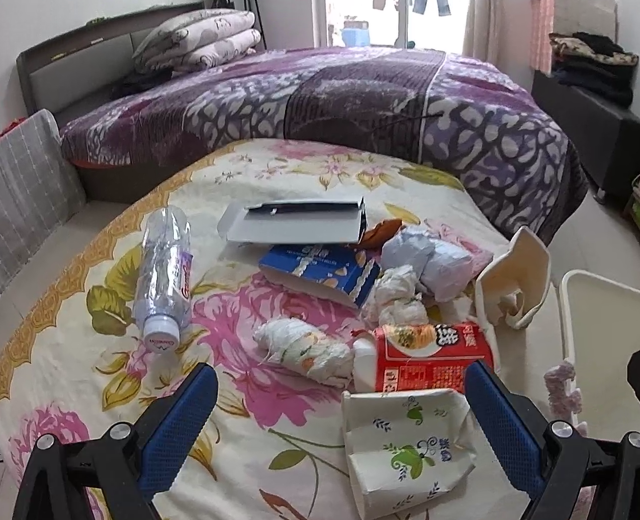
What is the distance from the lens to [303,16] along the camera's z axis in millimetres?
2018

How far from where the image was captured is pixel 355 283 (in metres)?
0.266

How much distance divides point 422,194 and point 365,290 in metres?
0.192

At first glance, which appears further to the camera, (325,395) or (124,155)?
(124,155)

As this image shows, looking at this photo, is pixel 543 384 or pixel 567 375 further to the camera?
pixel 543 384

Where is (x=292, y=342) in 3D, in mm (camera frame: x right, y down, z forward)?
(-20, 58, 213)

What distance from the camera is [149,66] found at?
135.1 centimetres

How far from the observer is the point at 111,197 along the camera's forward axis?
103.7cm

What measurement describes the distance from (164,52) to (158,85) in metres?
0.237

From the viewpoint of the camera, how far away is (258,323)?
264mm

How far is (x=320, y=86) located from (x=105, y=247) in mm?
491

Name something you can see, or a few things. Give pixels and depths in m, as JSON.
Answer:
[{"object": "plastic bottle", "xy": [165, 281], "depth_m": 0.246}, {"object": "flattened paper cup", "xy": [405, 450], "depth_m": 0.154}, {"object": "red noodle cup", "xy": [430, 357], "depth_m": 0.180}, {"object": "flowery bedspread", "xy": [95, 400], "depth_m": 0.205}]

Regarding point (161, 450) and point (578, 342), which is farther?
point (578, 342)

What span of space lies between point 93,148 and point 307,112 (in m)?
0.861

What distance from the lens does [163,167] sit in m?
0.752

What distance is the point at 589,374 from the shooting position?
187 mm

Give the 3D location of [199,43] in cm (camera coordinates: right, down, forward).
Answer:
(-66.9, -118.1, 128.5)

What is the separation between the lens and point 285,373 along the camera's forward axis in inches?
8.78
